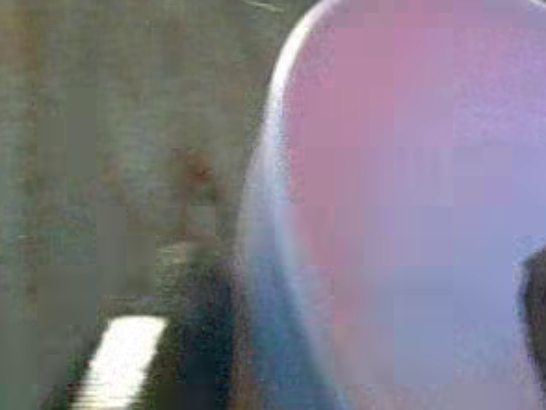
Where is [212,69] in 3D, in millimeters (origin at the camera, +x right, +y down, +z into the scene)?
(-15, -34, 195)

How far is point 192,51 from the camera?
196mm

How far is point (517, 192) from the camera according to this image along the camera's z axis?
7.18 inches

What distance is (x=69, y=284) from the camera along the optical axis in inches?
5.49

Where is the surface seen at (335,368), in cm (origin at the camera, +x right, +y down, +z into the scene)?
(0.7, 1.7, 8.0)

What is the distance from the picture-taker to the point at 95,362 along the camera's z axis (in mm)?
71

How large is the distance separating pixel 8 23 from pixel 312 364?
0.13 metres

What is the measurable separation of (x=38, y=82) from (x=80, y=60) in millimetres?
14

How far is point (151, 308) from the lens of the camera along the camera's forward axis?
0.256ft

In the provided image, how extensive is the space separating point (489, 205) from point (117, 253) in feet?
0.29

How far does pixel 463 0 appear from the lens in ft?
0.51

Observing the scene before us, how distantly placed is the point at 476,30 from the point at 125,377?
123 mm

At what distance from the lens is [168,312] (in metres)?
0.08

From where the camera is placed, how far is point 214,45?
201mm

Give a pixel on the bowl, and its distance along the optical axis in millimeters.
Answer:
(483, 199), 180 millimeters
